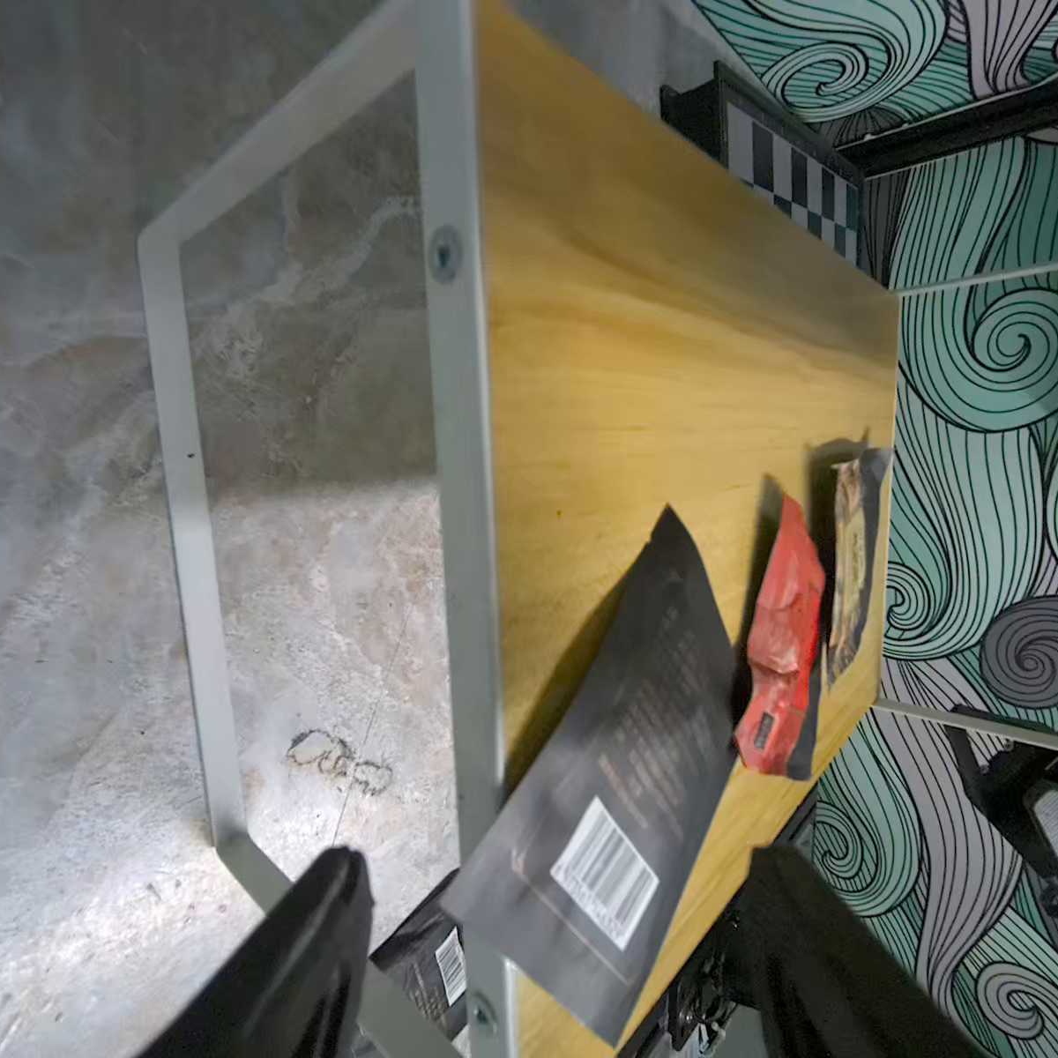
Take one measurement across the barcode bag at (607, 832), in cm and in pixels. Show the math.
Physical size ≈ 8.4 cm
Endpoints: (528, 973), (724, 629)
Apparent size = √((724 − 528)² + (973 − 629)²) = 396 px
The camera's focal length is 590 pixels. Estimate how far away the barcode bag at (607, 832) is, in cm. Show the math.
Depth = focal length × physical size ÷ apparent size = 590 × 8.4 ÷ 396 = 12.5 cm
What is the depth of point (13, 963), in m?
0.180
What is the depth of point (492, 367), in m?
0.092
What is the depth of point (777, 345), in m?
0.181
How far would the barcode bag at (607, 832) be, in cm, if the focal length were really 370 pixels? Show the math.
Depth = focal length × physical size ÷ apparent size = 370 × 8.4 ÷ 396 = 7.8 cm
